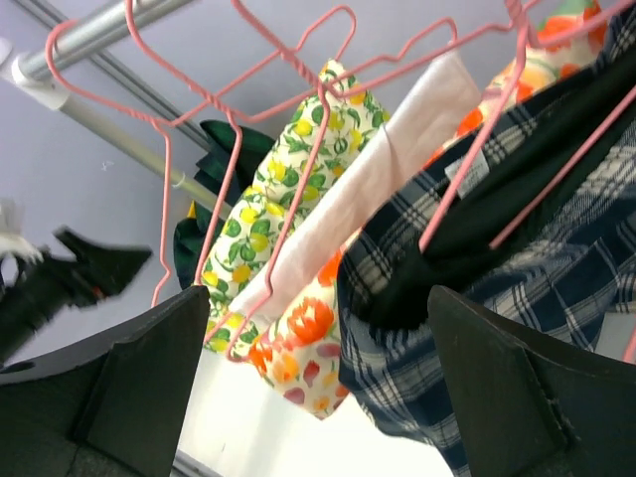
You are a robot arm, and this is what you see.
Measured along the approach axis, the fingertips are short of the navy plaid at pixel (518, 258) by 6 centimetres.
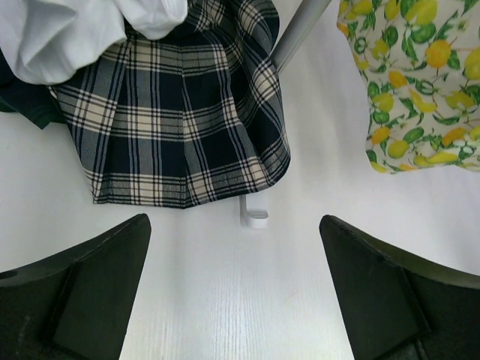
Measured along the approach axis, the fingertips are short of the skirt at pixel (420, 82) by 17 centimetres.
